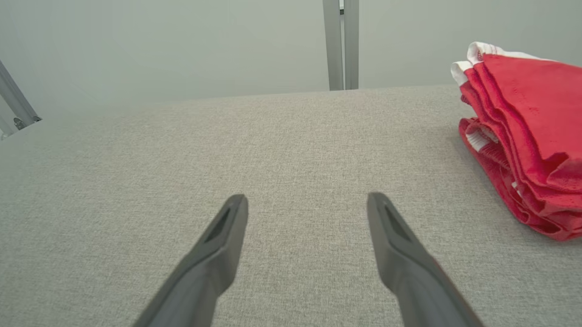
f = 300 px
1. Report the depth value at the spot at <162, 117>.
a) 29 cm b) 47 cm
b
2. Camera distance of the spot at <86, 185>?
a) 34 cm b) 96 cm c) 57 cm d) 20 cm
a
3. How far off is the spot at <362, 162> from whoever took this picture?
a) 30 cm b) 18 cm
a
